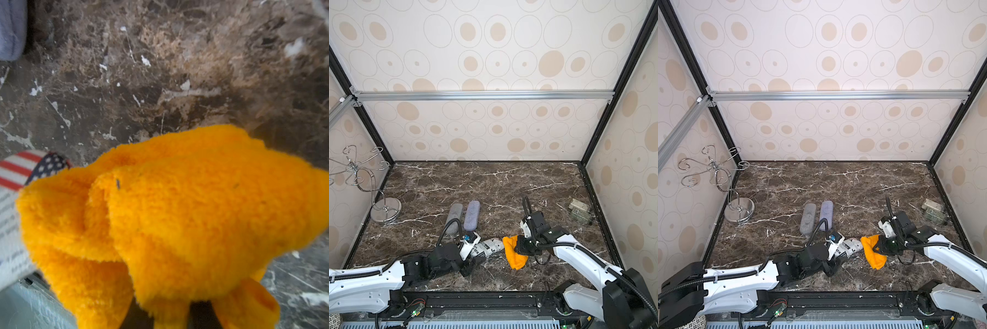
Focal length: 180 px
<question>Which is farther from the spot the photo was taken from, the cloth at (x=193, y=213) or the point at (x=163, y=51)?</question>
<answer>the point at (x=163, y=51)</answer>
<question>I'd like to know how much farther the point at (x=88, y=108) is than the point at (x=7, y=206) from where the camera is. (Unit: inches) Roughly is fine.</question>
<answer>~3 inches</answer>
<question>What's the camera-distance offset of the point at (x=146, y=113) beyond the point at (x=292, y=61)? (Unit: inches) Roughly is fine.</question>
<answer>~2 inches</answer>
<question>How far is the point at (x=323, y=30) from where the picture was taken? (Unit: inches) Roughly is fine.</question>
<answer>~3 inches</answer>
